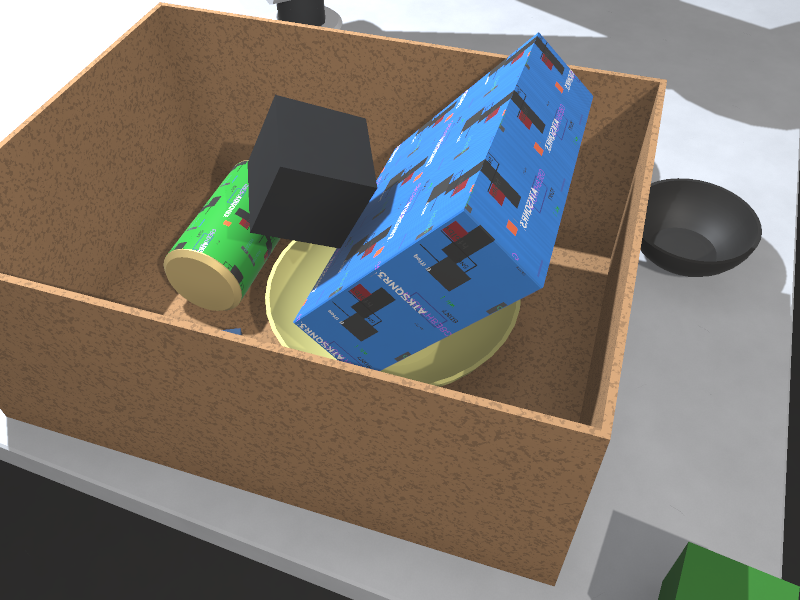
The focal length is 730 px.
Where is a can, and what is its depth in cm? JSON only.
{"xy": [219, 248], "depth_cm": 55.3}
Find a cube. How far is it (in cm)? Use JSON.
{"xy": [309, 173], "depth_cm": 43.0}
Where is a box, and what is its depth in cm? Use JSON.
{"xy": [456, 216], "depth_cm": 35.7}
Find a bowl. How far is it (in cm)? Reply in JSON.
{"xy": [698, 228], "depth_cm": 64.6}
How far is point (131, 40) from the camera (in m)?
0.57
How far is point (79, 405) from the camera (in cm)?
47.6
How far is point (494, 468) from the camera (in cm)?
36.8
